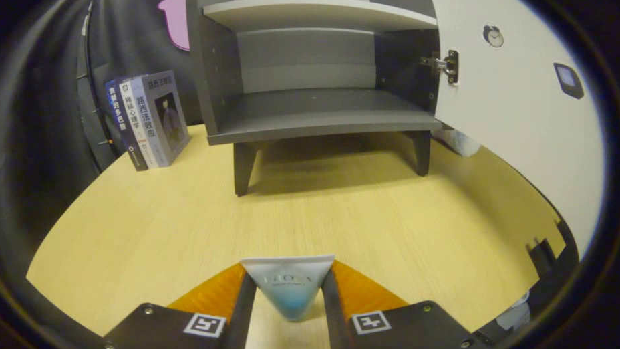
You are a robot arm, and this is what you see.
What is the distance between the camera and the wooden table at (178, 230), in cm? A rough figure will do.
28 centimetres
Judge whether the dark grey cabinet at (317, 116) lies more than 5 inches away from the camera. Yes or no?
Yes
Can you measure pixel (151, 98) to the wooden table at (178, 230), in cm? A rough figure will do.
33 centimetres
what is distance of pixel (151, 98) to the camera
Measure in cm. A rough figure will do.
36 centimetres
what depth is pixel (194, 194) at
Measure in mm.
358 millimetres
